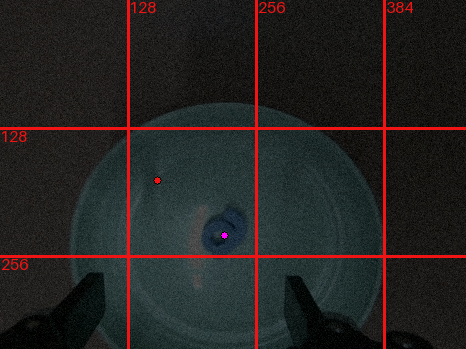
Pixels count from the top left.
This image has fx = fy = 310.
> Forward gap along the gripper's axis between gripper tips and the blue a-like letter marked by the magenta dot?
5.2 centimeters.
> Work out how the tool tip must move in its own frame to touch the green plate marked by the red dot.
Left: 2.8 centimeters; up: 5.4 centimeters; forward: 4.7 centimeters.
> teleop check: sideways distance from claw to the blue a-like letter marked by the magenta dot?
Right: 1.7 centimeters.
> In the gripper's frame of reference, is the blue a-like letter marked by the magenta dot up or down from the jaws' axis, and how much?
Up: 1.6 centimeters.
